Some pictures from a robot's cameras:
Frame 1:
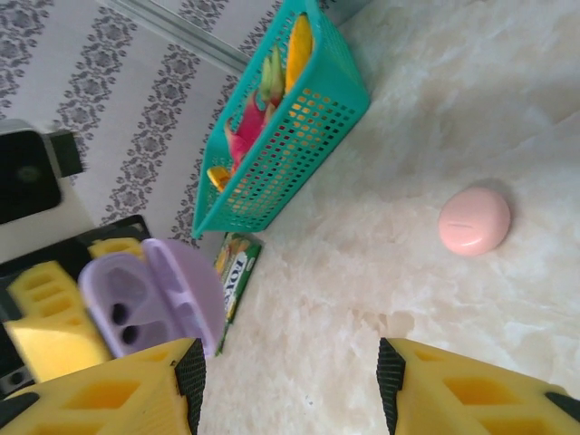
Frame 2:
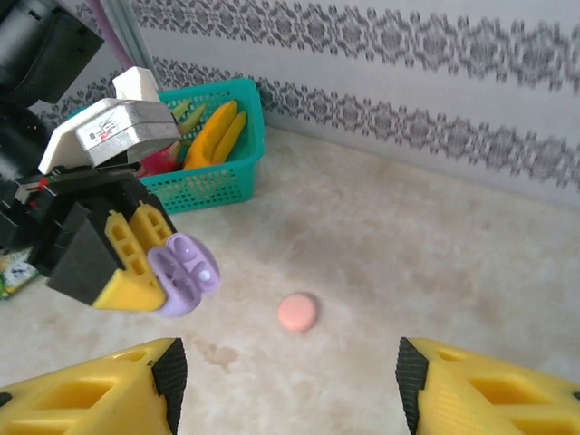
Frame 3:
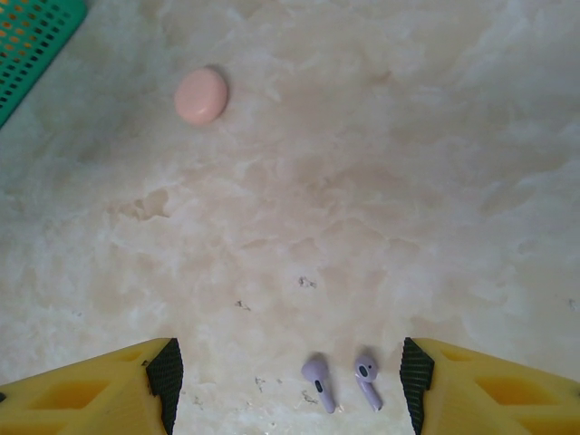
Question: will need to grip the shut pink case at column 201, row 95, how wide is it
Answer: 4.9 centimetres.

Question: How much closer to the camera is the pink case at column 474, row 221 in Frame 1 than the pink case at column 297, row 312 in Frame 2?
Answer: 19.5 centimetres.

